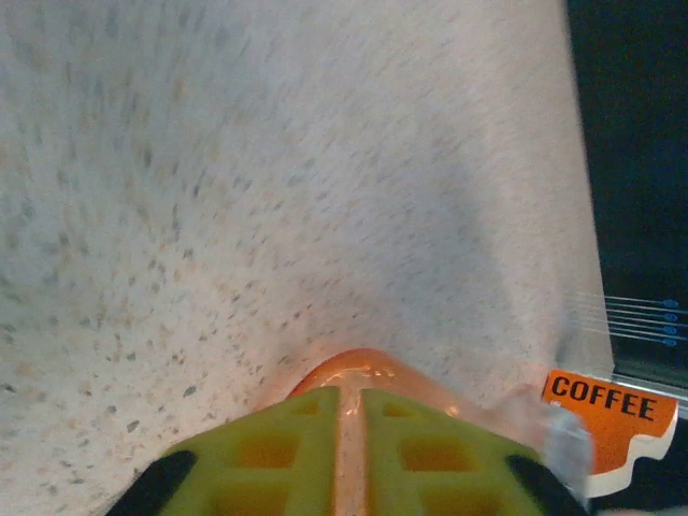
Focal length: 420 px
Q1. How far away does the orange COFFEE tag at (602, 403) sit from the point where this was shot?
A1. Somewhere near 0.405 metres.

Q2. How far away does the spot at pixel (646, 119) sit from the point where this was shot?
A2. Somewhere near 0.434 metres.

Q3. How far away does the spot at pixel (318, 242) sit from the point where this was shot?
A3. Somewhere near 0.174 metres.

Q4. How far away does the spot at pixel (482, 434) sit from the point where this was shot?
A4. Somewhere near 0.069 metres.

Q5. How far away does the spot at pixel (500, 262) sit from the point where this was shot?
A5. Somewhere near 0.325 metres.

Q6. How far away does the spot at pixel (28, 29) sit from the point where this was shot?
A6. Somewhere near 0.097 metres.

